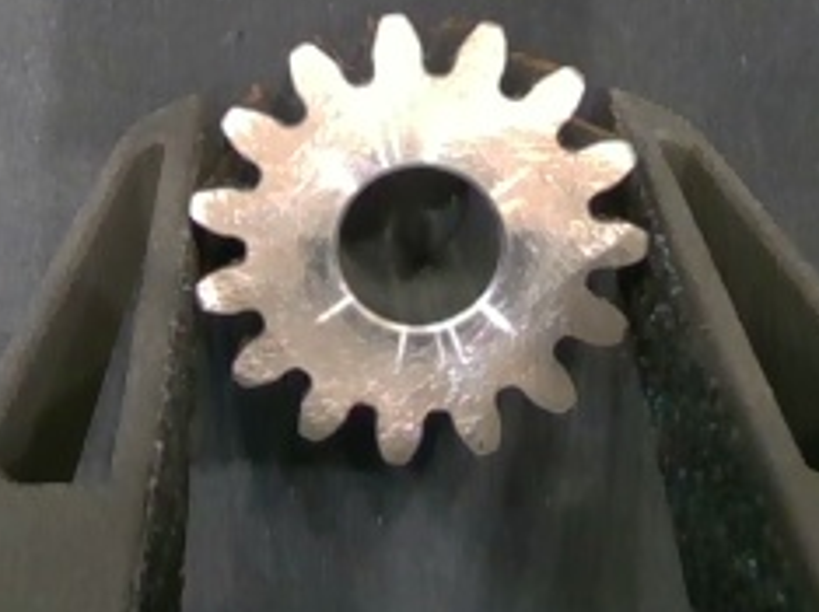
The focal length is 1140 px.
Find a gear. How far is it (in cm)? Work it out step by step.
Pixel: (414, 225)
Endpoints: (393, 15), (440, 411)
Apparent size = √((440 - 393)² + (411 - 15)²) = 399 px
Physical size ≈ 3.8 cm
Distance from the camera = focal length × physical size / apparent size = 1140 × 3.8 / 399 = 10.9 cm
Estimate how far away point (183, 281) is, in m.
0.095
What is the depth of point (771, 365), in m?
0.092
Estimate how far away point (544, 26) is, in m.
0.123
